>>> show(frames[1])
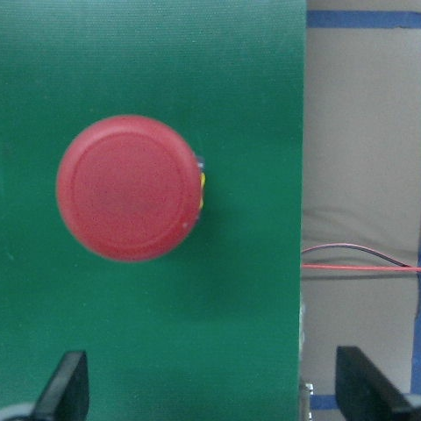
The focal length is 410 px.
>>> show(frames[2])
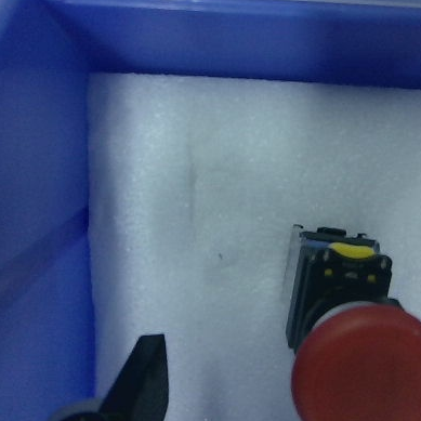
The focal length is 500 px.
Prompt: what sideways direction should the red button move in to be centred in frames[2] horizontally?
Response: Left.

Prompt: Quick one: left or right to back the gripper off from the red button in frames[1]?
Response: Right.

